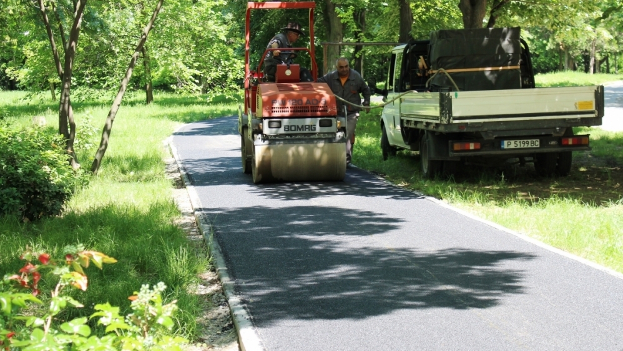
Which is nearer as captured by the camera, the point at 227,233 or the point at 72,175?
the point at 227,233

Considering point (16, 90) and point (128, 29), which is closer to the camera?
point (128, 29)

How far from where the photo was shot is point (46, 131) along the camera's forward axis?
1273 cm

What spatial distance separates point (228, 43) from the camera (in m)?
47.5

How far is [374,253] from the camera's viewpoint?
811 cm

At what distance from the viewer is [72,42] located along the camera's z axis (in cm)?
1339

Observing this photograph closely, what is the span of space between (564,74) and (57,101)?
39418 mm

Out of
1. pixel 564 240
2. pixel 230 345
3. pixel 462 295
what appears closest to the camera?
pixel 230 345

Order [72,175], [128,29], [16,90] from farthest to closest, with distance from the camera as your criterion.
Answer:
[16,90], [128,29], [72,175]

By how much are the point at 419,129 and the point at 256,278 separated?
8.10m

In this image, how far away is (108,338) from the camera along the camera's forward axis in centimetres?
315

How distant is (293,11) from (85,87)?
33.2 ft

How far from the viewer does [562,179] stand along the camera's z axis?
1335 cm

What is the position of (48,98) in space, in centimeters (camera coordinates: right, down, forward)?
(-1592, -467, 4828)

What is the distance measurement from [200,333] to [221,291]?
1175 mm

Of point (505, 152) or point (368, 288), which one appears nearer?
point (368, 288)

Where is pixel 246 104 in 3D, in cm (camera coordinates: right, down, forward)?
(-117, -129, 1443)

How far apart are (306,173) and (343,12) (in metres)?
23.3

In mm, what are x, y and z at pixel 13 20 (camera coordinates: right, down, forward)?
(-5899, -3058, 15795)

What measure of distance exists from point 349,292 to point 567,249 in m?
2.81

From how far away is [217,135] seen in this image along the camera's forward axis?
25.3m

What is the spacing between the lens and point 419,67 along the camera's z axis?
1569 centimetres

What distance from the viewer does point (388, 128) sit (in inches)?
650
